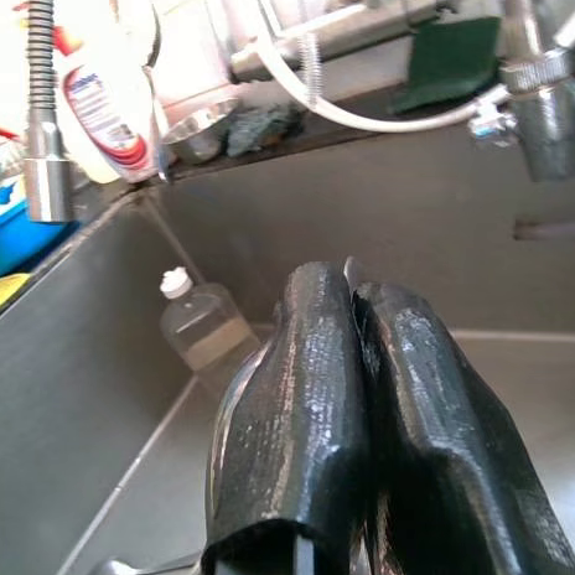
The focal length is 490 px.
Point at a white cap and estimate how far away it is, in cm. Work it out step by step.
Pixel: (177, 281)
Edge pixels: (161, 290), (189, 276)
Apparent size = √((189 − 161)² + (290 − 276)²) = 31 px
Physical size ≈ 3.0 cm
Depth = focal length × physical size / apparent size = 490 × 3.0 / 31 = 47.4 cm
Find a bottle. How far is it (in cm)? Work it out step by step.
Pixel: (202, 322)
Edge pixels: (174, 349), (232, 301)
Apparent size = √((232 − 174)² + (349 − 301)²) = 75 px
Physical size ≈ 7.8 cm
Depth = focal length × physical size / apparent size = 490 × 7.8 / 75 = 51.0 cm
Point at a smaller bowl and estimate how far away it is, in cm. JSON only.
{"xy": [196, 139], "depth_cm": 48.1}
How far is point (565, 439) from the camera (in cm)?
37.4
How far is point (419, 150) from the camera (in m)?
0.37
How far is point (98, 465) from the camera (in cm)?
50.1
